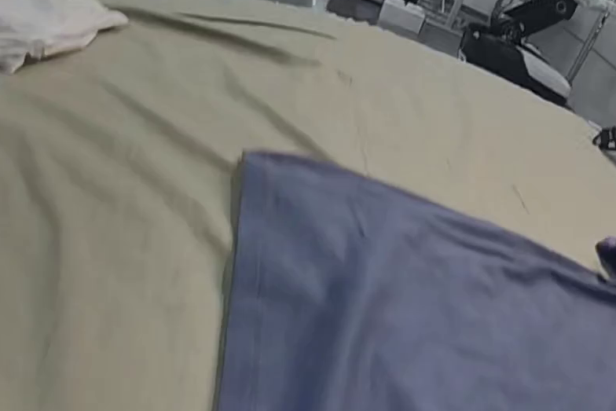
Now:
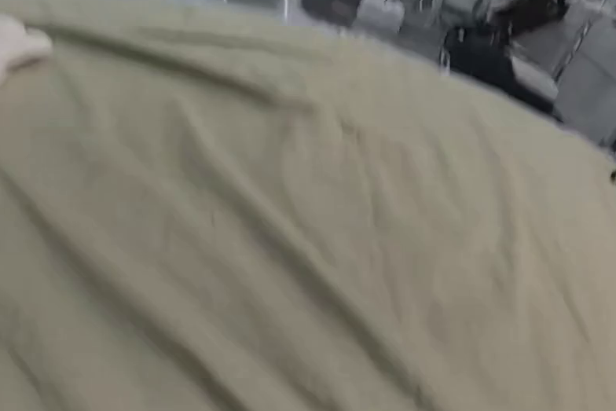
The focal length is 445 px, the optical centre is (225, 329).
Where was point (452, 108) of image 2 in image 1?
[434, 73]
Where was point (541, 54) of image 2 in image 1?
[556, 54]
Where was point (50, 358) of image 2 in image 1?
[150, 160]
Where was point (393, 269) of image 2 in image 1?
[364, 146]
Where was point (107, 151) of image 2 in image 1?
[175, 78]
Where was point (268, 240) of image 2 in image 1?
[280, 123]
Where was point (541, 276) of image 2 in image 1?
[489, 171]
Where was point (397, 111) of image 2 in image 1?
[384, 71]
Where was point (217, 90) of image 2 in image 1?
[247, 51]
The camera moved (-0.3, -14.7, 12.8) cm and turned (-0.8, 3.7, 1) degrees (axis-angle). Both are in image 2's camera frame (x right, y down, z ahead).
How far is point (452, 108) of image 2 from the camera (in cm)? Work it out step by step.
In image 1: (434, 73)
Lens distortion: too large to triangulate
Depth by eye ≈ 50.6 cm
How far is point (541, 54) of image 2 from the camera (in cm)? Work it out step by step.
In image 1: (556, 54)
Lens distortion: too large to triangulate
Depth by eye ≈ 250.5 cm
